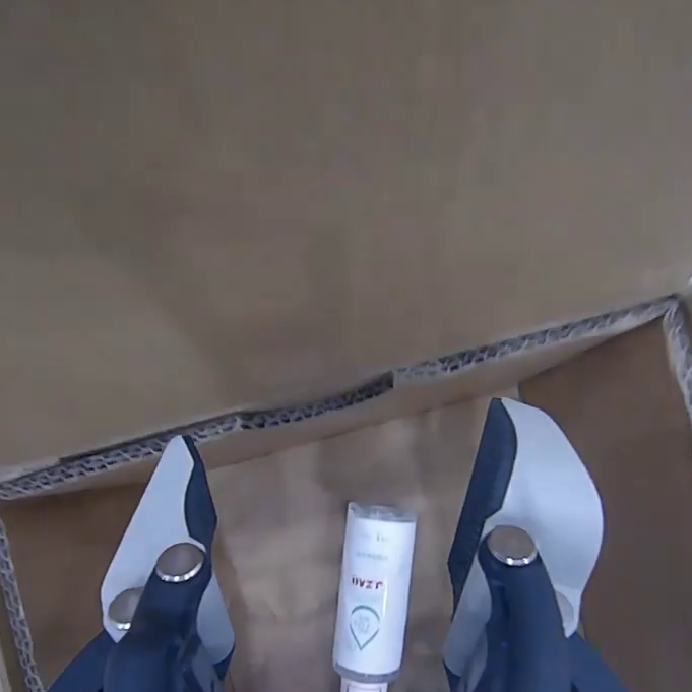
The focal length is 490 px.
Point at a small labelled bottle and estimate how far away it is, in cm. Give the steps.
Position in the image: (379, 535)
Edge pixels: (336, 624), (404, 631)
Apparent size = √((404 - 336)² + (631 - 624)²) = 68 px
Actual size ≈ 3.6 cm
Depth = focal length · actual size / apparent size = 490 · 3.6 / 68 = 25.9 cm
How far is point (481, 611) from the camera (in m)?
0.084
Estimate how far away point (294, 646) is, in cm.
30.0
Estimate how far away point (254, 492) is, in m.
0.306
